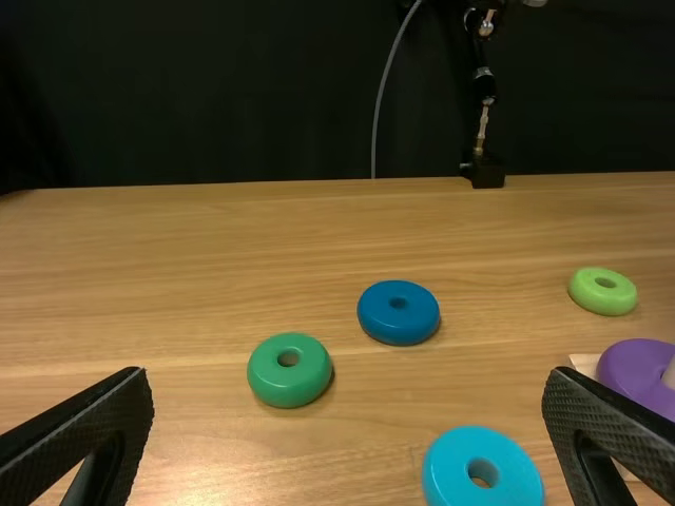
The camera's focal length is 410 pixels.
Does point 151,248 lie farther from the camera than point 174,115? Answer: No.
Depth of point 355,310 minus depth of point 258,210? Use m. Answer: -0.166 m.
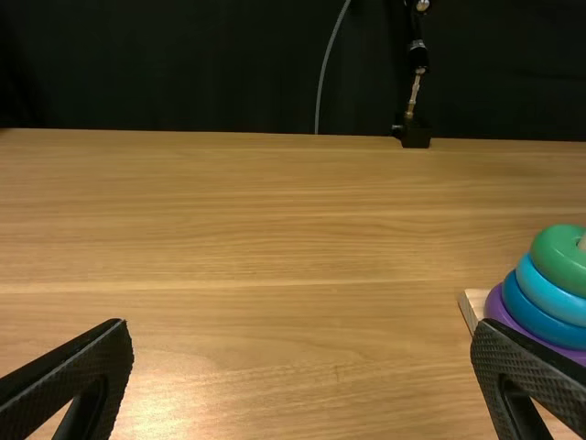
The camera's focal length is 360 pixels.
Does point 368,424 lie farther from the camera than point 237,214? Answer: No.
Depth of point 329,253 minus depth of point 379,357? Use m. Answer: 0.095 m.
